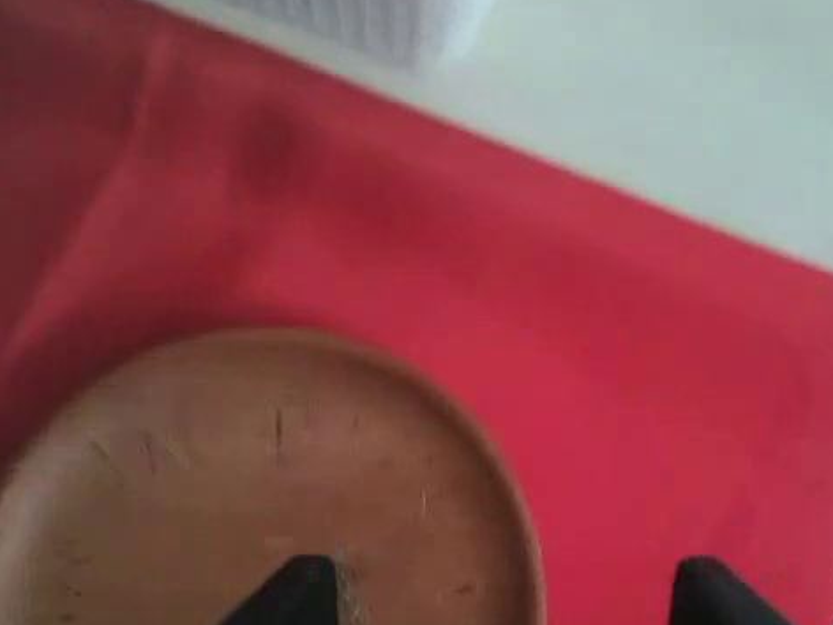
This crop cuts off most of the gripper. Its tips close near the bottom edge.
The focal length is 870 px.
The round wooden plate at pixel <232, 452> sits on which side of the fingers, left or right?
left
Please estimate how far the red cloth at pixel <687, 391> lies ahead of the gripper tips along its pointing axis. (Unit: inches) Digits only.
5.1
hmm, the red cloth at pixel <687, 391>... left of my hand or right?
right
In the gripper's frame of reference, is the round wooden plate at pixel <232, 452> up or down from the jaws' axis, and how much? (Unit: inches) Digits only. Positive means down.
1.1
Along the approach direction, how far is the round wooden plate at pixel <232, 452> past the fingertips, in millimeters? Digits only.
114
